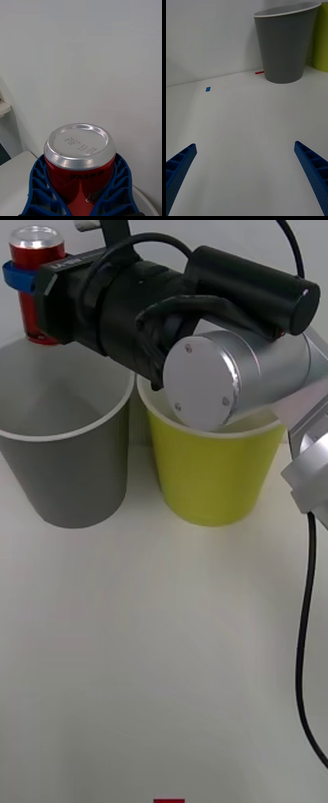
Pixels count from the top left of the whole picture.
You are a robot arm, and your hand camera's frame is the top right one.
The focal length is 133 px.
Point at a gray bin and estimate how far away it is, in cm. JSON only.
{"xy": [284, 47], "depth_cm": 41.1}
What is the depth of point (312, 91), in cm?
44.5
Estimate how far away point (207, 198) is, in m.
0.250
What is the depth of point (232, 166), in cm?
28.9
